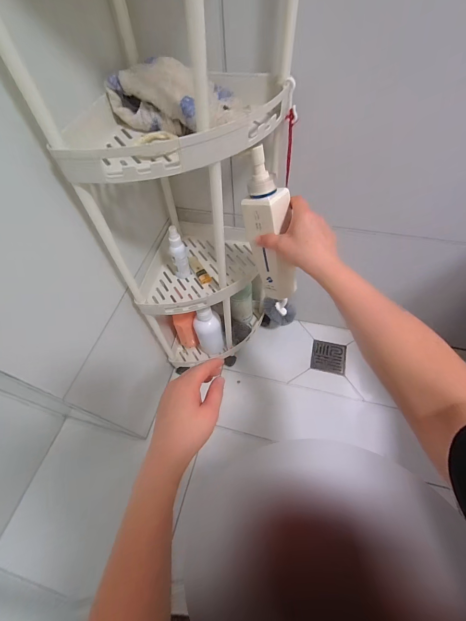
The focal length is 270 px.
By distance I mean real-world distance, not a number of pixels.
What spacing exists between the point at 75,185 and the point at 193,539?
0.46 m

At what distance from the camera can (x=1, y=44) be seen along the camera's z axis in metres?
0.22

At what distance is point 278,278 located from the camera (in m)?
0.48

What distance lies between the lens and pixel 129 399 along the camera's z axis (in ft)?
2.12

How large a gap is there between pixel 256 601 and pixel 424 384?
348 mm

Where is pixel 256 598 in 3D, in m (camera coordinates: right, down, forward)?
(0.031, 0.371, 0.350)

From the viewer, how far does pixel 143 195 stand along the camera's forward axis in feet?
1.68

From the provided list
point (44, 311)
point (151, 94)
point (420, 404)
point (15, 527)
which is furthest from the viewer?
point (15, 527)

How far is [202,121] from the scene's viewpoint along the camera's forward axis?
310mm

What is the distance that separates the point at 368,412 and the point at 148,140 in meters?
0.73

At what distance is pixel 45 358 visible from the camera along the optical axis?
0.52 meters

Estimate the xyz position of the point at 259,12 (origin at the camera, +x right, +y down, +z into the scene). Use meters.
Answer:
(0.033, -0.378, 0.344)

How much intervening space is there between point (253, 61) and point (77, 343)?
0.58 m

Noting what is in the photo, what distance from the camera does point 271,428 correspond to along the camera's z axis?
0.77 m

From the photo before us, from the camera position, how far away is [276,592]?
354 millimetres

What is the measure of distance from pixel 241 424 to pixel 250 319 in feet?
1.02

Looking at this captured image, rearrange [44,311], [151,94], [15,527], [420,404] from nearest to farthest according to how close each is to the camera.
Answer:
[420,404] < [151,94] < [44,311] < [15,527]

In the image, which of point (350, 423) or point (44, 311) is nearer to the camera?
point (44, 311)

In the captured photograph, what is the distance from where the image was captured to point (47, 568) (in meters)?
0.63

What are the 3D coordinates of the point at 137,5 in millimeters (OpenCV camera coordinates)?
(-125, -397, 353)

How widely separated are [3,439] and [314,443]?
74.6 centimetres

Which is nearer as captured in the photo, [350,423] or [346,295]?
[346,295]
